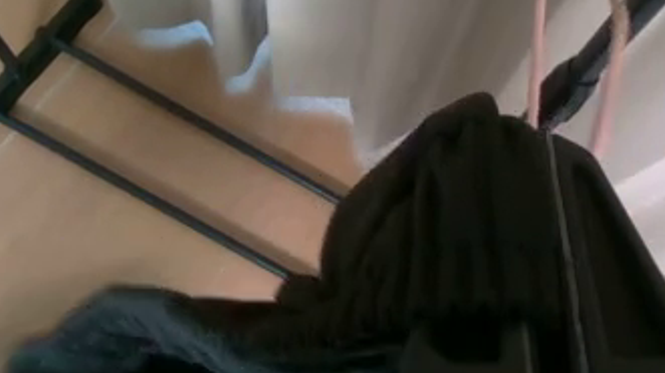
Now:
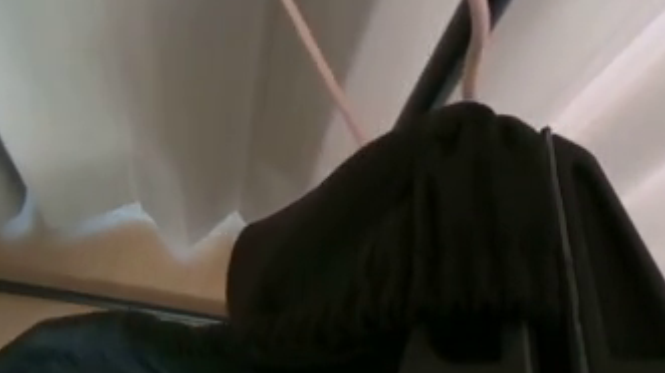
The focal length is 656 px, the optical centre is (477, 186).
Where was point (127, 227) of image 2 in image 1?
[326, 117]
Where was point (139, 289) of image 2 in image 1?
[317, 170]
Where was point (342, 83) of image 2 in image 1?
[553, 20]
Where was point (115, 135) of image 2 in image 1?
[340, 24]
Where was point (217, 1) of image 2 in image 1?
out of view
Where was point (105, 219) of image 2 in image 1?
[308, 101]
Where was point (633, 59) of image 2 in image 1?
out of view
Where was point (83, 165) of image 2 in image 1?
[306, 44]
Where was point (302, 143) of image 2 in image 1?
[497, 73]
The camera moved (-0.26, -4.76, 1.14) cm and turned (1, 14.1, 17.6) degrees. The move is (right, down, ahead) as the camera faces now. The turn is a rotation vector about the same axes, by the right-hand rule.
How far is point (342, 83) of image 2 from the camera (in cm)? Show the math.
Same point in image 1: (553, 20)
Lens distortion: small
Without the rotation = (553, 20) rotated by (-1, -14.1, -17.6) degrees = (341, 40)
Disparity in y = 40 - 83 = -43 px
Pixels from centre = 40 - 186 = -146 px
Depth = (focal length · move down - pixels from centre · move ahead) / disparity = (656 · (-4.76) - (-146) · 1.14) / (-43) = (-3122.56 - (-166.44)) / (-43) = -2956.12 / (-43) = 68.7 cm
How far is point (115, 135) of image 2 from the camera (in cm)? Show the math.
Same point in image 1: (340, 24)
Lens distortion: small
Without the rotation = (340, 24) rotated by (-1, -14.1, -17.6) degrees = (115, 101)
Disparity in y = 101 - 135 = -34 px
Pixels from centre = 101 - 186 = -85 px
Depth = (focal length · move down - pixels from centre · move ahead) / disparity = (656 · (-4.76) - (-85) · 1.14) / (-34) = (-3122.56 - (-96.9)) / (-34) = -3025.66 / (-34) = 89.0 cm
